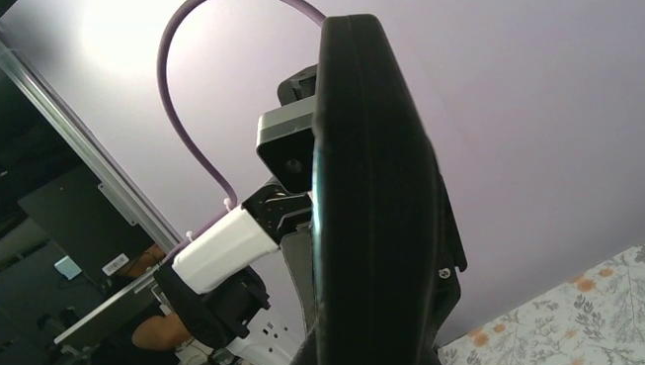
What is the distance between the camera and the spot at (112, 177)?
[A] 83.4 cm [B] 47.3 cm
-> [A]
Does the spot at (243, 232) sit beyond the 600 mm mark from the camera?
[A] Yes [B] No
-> [B]
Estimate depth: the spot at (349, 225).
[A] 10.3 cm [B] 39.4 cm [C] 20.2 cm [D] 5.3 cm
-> [D]
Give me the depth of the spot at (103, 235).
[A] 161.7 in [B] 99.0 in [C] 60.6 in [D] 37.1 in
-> [D]
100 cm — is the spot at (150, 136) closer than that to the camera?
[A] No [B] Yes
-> [B]
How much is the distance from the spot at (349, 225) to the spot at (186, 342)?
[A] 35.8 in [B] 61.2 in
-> [B]
